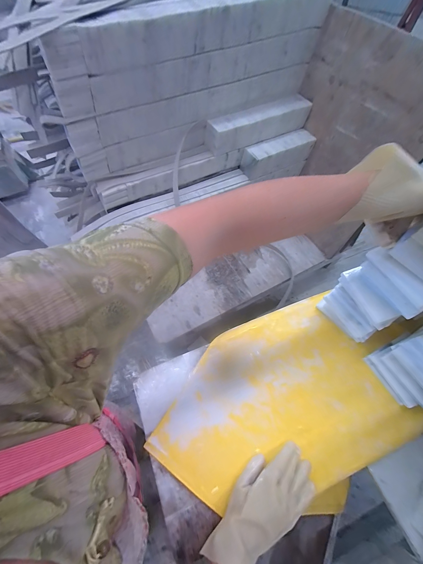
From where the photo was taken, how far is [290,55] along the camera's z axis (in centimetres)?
97.2

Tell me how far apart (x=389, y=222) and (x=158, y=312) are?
0.99 metres

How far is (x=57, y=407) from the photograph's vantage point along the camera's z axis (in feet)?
0.53

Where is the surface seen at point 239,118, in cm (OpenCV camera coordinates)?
(12.0, -70.9, 101.5)

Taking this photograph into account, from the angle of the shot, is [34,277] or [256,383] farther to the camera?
[256,383]

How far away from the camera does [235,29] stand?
81.2 centimetres

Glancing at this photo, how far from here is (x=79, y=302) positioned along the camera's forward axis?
0.15 m

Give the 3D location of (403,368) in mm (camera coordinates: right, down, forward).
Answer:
(349, 157, 427)

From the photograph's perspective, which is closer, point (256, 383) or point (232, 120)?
point (256, 383)

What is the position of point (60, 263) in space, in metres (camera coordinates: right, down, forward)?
(-0.095, -0.012, 0.148)

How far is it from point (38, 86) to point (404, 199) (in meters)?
1.08

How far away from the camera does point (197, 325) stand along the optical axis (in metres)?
1.08

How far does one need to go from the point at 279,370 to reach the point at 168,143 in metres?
0.98

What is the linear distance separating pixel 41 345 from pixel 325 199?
0.867ft

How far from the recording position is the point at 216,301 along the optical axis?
1.15 metres

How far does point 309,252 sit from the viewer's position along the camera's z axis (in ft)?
4.27

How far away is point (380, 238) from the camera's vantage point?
32.8cm

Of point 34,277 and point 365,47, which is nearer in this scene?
point 34,277

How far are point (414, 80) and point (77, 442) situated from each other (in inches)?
48.39

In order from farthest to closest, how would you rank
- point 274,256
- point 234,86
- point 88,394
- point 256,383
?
point 274,256 > point 234,86 > point 256,383 > point 88,394

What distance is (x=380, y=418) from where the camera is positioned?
44.6 centimetres

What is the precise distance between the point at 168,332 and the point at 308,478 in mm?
768

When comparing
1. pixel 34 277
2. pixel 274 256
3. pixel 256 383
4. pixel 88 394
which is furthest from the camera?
pixel 274 256
